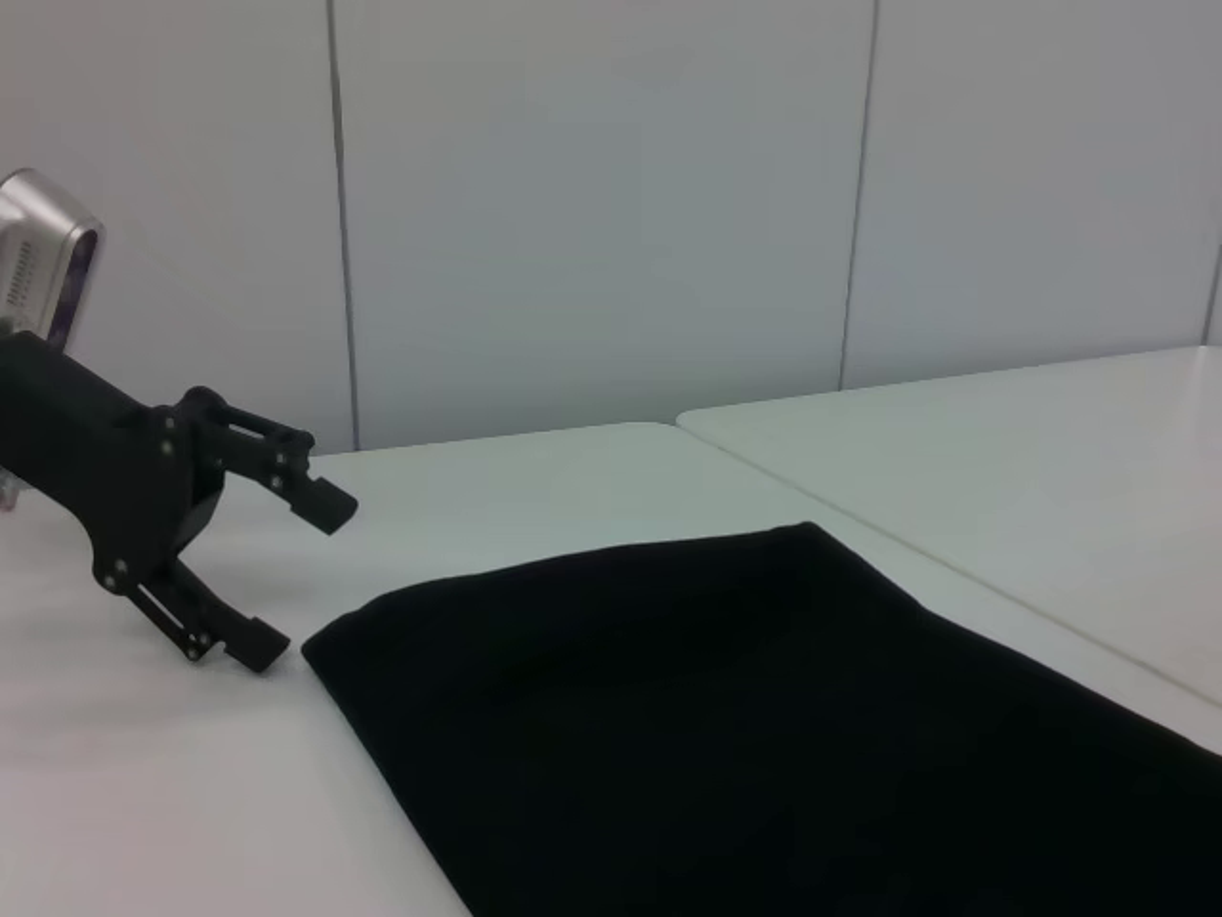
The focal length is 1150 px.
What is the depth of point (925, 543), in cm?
61.1
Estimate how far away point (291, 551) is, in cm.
58.9
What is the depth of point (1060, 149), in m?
0.968
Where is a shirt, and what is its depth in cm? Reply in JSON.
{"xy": [764, 726], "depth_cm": 42.7}
